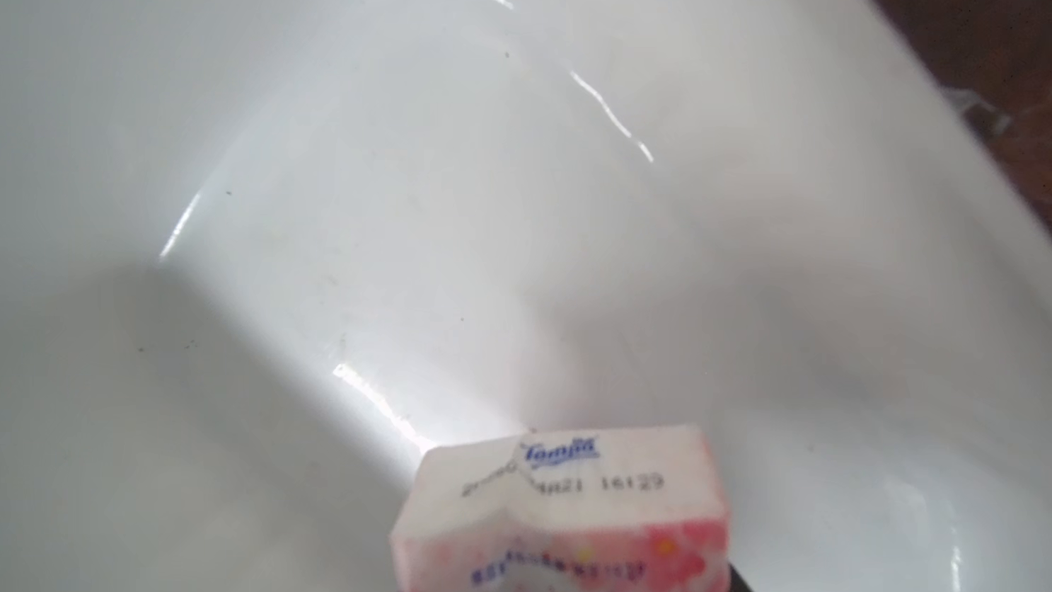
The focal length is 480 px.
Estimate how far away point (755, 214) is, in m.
0.114
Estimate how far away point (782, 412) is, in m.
0.123
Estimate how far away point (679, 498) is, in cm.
7.0
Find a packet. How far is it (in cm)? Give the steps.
Location: (562, 539)
Opposite edges: (397, 576), (729, 576)
Apparent size = 729 − 397 = 332 px
Actual size ≈ 4.8 cm
Depth = focal length × actual size ÷ apparent size = 480 × 4.8 ÷ 332 = 6.9 cm
